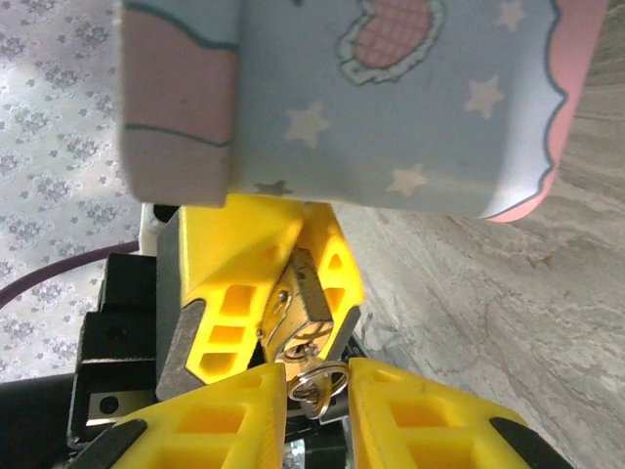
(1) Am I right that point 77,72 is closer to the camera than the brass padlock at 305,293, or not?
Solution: no
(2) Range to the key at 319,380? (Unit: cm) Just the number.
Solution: 9.8
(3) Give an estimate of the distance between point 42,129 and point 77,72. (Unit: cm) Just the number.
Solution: 11.2
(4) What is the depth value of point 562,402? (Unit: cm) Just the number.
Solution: 13.2
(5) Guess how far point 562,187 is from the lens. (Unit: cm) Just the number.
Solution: 11.1
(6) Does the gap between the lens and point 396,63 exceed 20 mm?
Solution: yes
